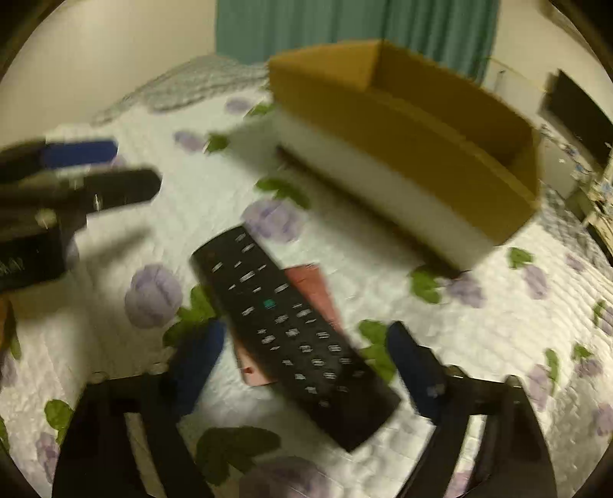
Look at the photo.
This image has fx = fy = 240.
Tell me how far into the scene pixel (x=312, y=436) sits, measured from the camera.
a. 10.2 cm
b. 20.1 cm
a
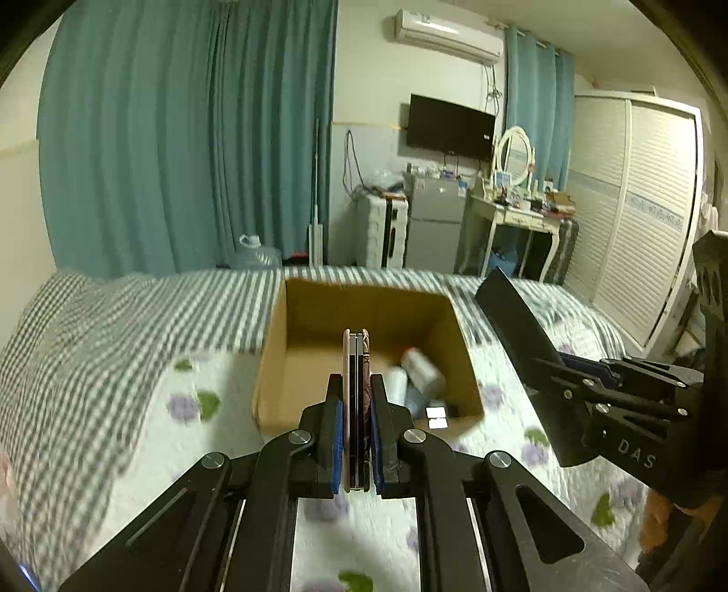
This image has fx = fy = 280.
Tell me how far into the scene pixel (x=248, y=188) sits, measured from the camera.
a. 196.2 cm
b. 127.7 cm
a
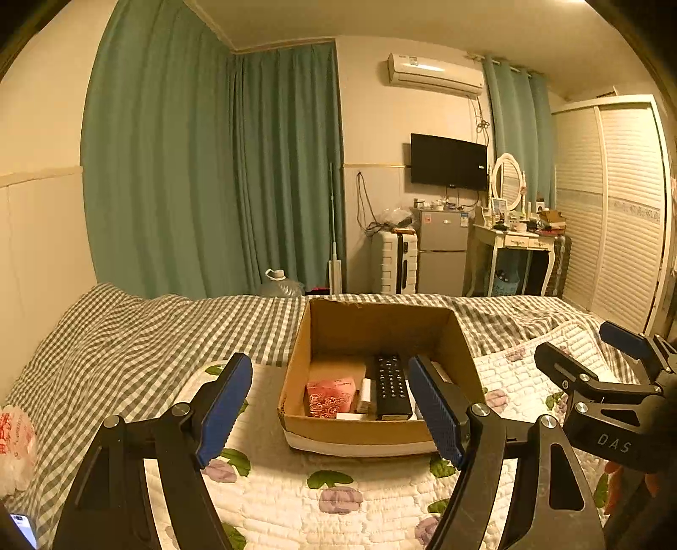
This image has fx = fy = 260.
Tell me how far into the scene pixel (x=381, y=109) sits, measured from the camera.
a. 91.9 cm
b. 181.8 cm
b
